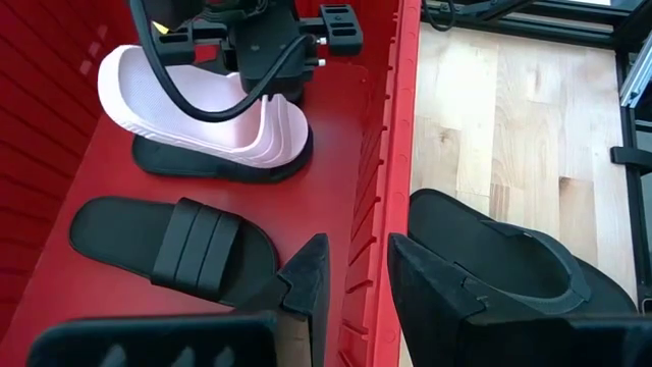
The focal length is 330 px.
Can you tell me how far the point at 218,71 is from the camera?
44.9cm

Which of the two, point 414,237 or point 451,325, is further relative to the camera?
point 414,237

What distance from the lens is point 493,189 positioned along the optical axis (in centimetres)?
46.1

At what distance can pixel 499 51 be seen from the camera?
0.55m

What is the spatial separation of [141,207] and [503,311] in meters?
0.45

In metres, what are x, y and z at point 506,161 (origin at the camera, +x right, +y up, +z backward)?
(0.259, 0.038, -0.476)

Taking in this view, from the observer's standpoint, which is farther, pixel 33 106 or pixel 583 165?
pixel 583 165

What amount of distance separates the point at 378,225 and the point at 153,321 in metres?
0.22

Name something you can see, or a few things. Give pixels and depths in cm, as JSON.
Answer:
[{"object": "black slide", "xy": [220, 167], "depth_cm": 42.7}]

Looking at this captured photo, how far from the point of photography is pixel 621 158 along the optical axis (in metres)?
0.47

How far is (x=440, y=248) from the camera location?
0.41 m

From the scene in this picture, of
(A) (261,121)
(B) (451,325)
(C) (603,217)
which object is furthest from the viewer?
(C) (603,217)

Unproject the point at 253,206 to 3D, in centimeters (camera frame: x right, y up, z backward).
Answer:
(-10.3, -2.5, -44.7)

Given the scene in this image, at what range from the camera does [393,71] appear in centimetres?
29.7

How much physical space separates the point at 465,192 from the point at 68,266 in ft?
1.74

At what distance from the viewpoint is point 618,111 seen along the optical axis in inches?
19.76

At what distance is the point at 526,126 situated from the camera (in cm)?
49.5

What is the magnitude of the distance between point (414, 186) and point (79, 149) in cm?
47.1
